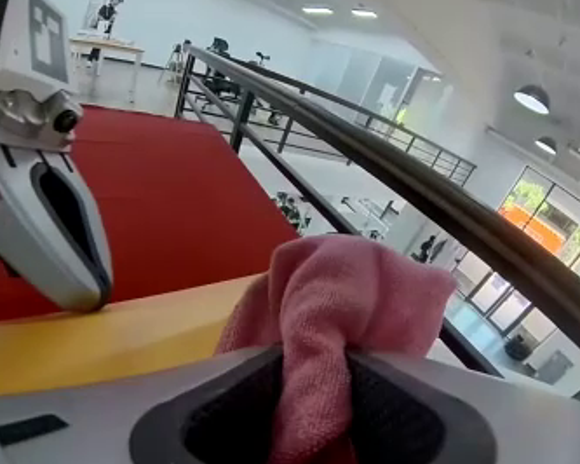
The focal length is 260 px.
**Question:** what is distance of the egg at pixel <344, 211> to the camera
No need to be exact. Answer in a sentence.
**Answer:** This photo doesn't show any egg.

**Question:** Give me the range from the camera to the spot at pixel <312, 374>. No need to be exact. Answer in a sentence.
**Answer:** I'd estimate 87 mm.

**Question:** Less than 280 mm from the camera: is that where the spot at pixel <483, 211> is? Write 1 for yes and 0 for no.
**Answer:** 0

